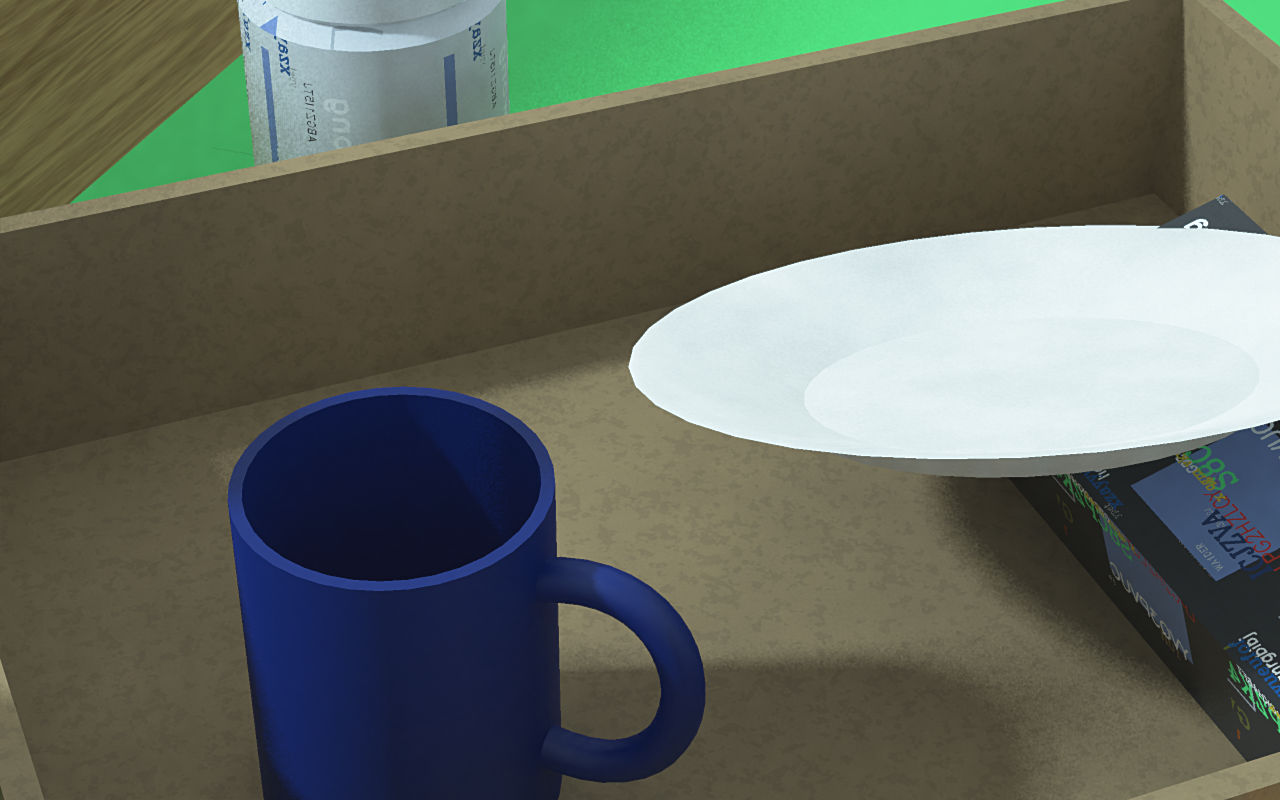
From the plate located at (986,350) to the mug located at (434,644) it is 0.184 m.
The straight-line distance between pixel (180,711) and pixel (1078,318) is 0.250 m.
The distance between the lens and the plate located at (986,350) is 0.657 m.
The range offset of pixel (83,452) beyond the mug located at (434,644) is 0.170 m.
Of pixel (438,474) and pixel (513,93), the one nearer the lens is pixel (438,474).
